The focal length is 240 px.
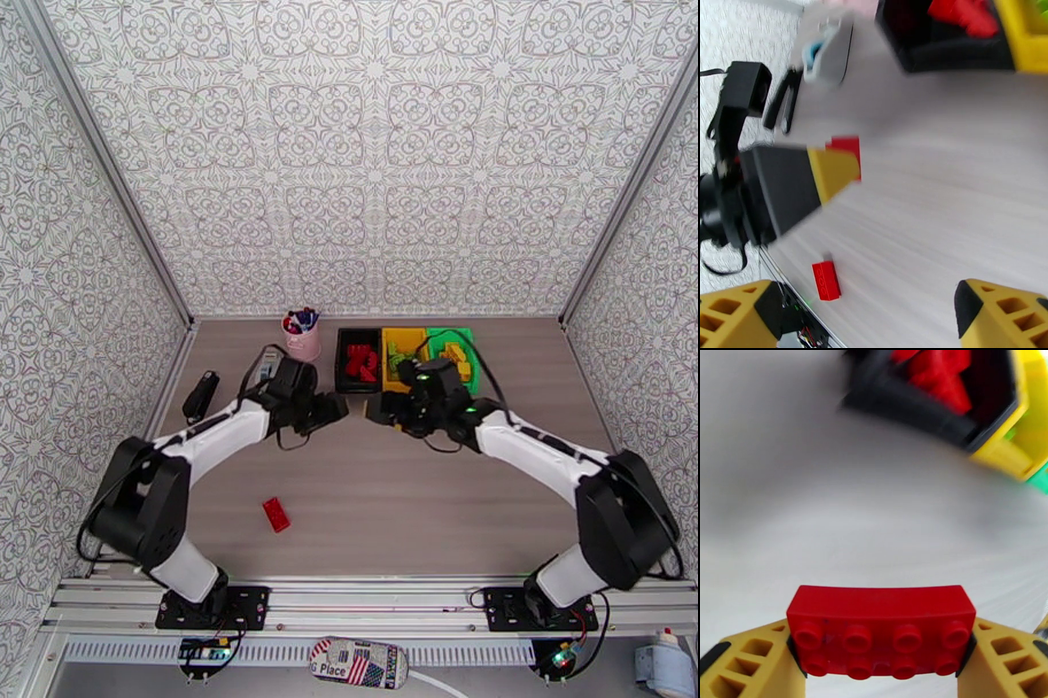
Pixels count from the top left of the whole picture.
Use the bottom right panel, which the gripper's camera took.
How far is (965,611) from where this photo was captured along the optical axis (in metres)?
0.070

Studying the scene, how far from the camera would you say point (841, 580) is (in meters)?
0.171

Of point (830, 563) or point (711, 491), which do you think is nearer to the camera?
point (711, 491)

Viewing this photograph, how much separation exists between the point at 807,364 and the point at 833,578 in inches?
6.06

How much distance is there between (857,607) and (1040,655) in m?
0.062

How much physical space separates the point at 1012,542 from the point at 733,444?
1.191ft

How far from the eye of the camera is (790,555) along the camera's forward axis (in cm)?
14.8

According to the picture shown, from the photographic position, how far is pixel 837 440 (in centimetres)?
15.6

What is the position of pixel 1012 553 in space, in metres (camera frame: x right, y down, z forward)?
(0.216, 0.048, 0.327)

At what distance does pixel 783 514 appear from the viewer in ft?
0.470

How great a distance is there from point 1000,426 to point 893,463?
9.3 cm

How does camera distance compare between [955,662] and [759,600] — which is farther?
[759,600]

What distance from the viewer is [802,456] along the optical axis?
145 mm

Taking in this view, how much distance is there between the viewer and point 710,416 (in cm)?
10.7

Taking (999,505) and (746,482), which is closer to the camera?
(746,482)

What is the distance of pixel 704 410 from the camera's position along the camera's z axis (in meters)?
0.104

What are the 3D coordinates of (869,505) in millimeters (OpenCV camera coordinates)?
(-3, -14, 177)
